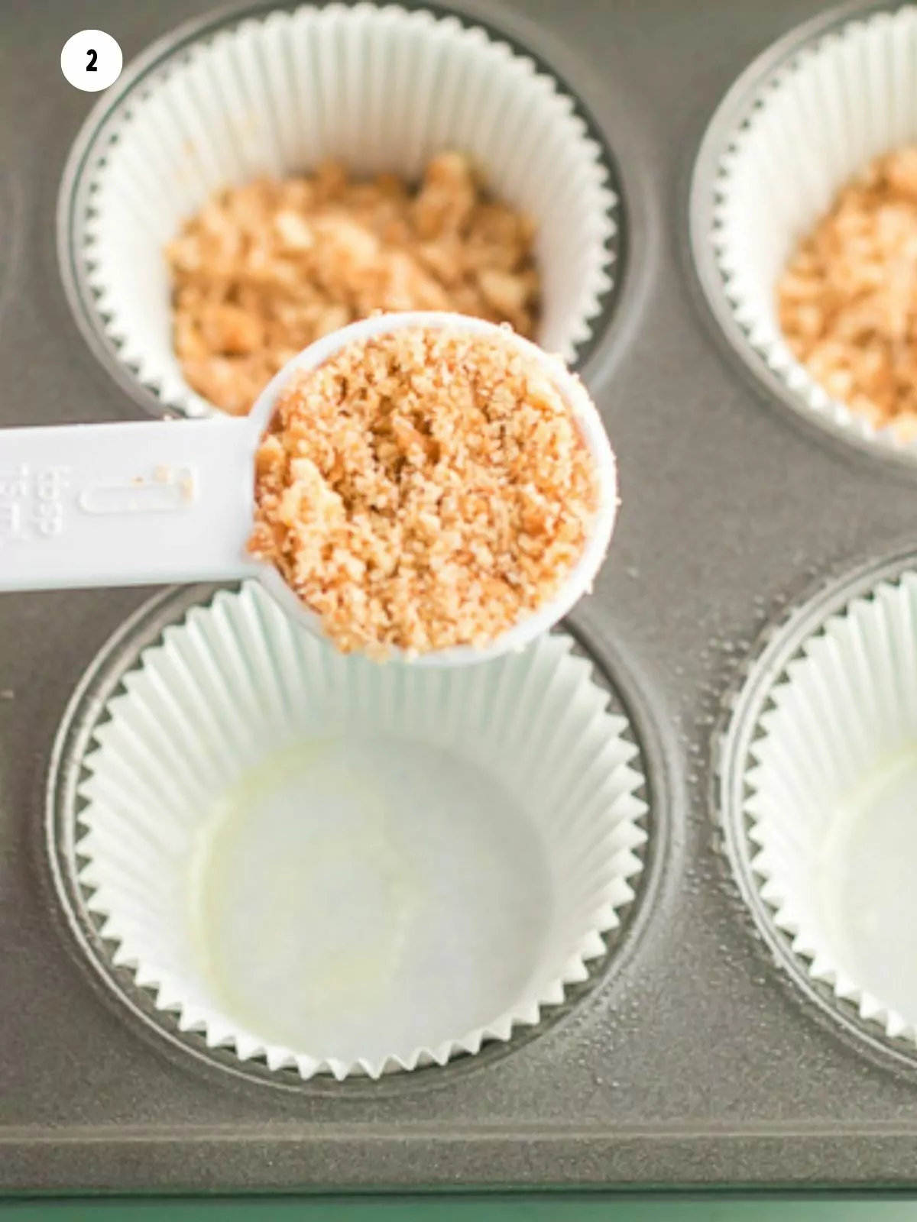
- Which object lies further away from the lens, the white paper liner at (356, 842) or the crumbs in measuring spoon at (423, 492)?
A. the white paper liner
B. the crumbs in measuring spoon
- A.
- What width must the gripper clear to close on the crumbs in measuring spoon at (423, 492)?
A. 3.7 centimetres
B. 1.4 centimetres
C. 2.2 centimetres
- A.
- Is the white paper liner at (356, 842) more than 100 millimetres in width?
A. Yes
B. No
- B.
